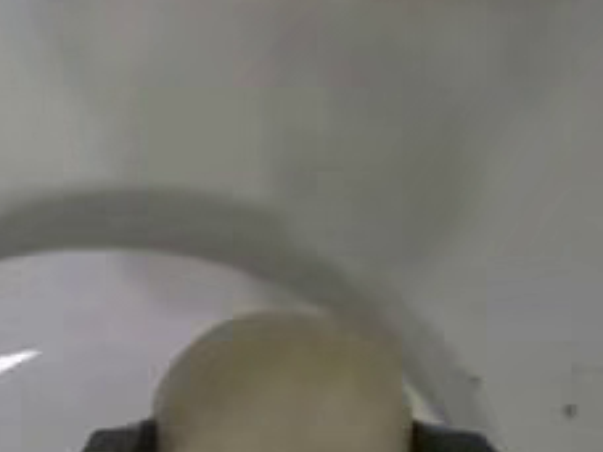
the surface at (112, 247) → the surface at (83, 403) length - 6.6cm
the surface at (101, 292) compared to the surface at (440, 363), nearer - the surface at (101, 292)
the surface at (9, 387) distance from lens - 34.2cm
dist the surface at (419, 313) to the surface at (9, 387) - 17.8cm
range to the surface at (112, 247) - 36.0cm
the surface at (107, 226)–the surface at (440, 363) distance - 15.9cm
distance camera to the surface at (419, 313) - 38.8cm
